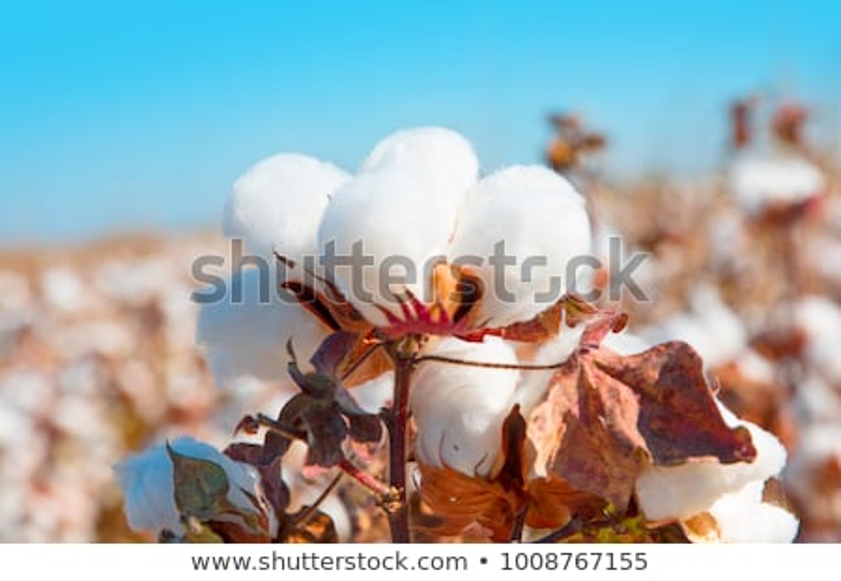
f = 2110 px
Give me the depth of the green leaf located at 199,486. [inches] 21.1 inches
